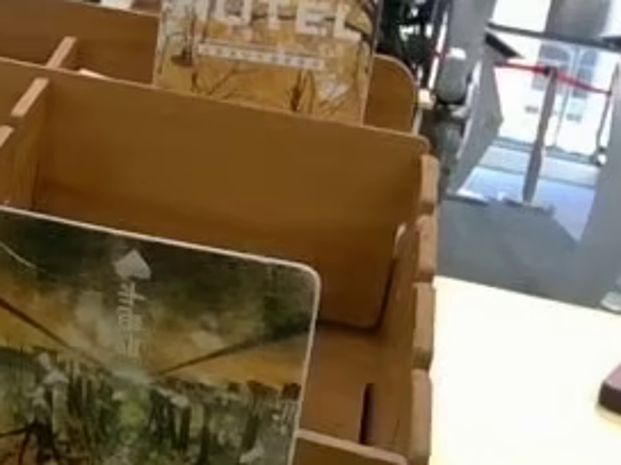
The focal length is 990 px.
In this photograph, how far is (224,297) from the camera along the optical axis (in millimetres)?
108

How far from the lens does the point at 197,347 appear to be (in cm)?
11.0

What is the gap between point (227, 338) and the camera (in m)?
0.110

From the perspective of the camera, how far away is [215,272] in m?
0.107

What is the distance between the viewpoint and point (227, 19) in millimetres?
195

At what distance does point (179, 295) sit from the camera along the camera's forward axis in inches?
4.27

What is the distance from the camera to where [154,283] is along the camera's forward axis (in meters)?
0.108

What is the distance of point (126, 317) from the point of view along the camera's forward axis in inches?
4.32
